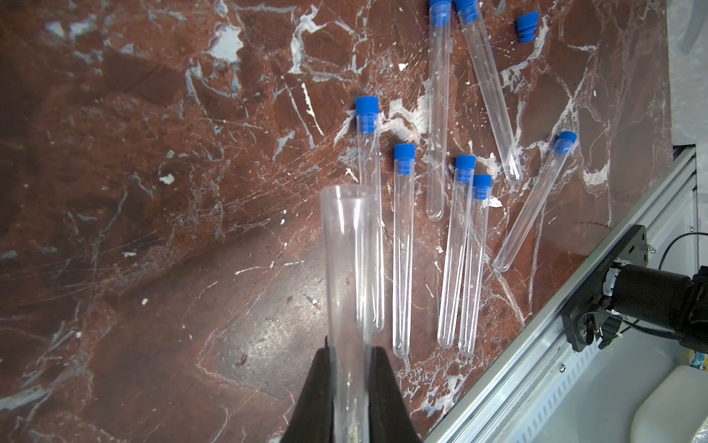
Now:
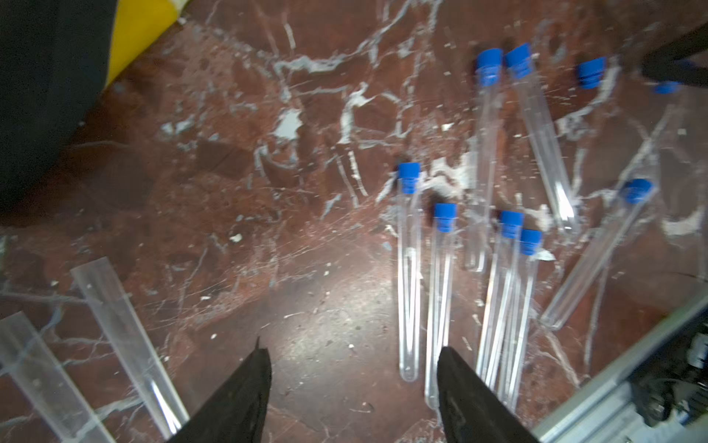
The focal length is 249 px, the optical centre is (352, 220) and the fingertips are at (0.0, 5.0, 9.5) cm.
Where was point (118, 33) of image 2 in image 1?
out of view
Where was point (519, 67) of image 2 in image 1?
[467, 10]
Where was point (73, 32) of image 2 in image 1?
out of view
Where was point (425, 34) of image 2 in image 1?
out of view
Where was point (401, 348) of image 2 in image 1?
[366, 300]
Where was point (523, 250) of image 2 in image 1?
[475, 196]
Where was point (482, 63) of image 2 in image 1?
[434, 1]
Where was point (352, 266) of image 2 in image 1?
[311, 214]
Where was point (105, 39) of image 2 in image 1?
out of view
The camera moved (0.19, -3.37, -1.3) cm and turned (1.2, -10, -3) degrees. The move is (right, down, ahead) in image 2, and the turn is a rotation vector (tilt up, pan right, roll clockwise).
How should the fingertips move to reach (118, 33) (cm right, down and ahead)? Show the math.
Match in image 1: out of view, so can't triangulate
Estimated depth ~ 12.4 cm
Right of the camera ~ -11.7 cm
Down from the camera ~ -8.8 cm
Offset = (right, down, depth) - fingertips = (-11.7, -8.8, 12.4) - (0.0, 5.0, 9.5) = (-11.7, -13.8, 2.9) cm
Between the fingers? no
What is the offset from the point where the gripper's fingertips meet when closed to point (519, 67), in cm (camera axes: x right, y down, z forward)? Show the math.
Match in image 1: (467, 10)
Lens distortion: small
Corrected for the turn = (467, 10) rotated by (-1.2, 10, 3) degrees = (534, 5)
Disparity in y = 5 - 67 = -62 px
Pixels from centre = 5 - 220 = -215 px
Depth = (focal length * move down - pixels from centre * move ahead) / disparity = (249 * (-3.37) - (-215) * (-1.3)) / (-62) = (-839.13 - 279.5) / (-62) = -1118.63 / (-62) = 18.0 cm
Right of the camera ~ 12.1 cm
Down from the camera ~ -10.4 cm
Offset = (right, down, depth) - fingertips = (12.1, -10.4, 18.0) - (0.0, 5.0, 9.5) = (12.1, -15.4, 8.5) cm
Between the fingers? no
